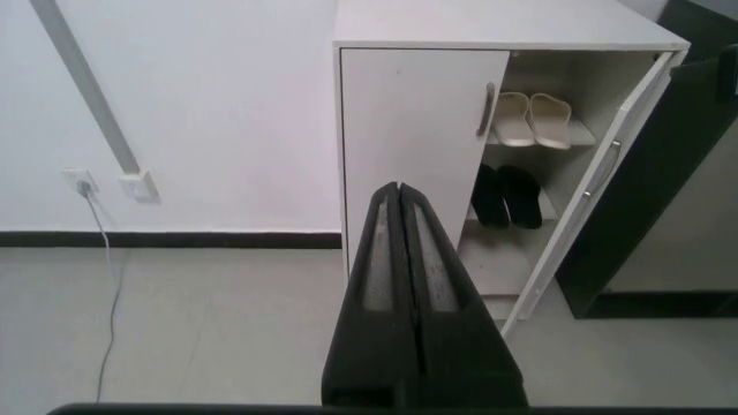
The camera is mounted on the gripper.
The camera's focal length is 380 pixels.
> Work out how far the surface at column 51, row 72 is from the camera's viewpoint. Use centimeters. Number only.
82.0
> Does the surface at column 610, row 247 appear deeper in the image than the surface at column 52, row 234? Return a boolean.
false
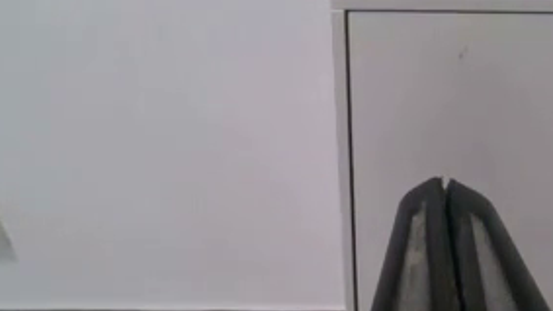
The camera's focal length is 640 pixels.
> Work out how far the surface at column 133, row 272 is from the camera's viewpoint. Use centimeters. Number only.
108.3
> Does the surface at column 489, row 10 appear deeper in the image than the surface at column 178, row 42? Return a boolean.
false
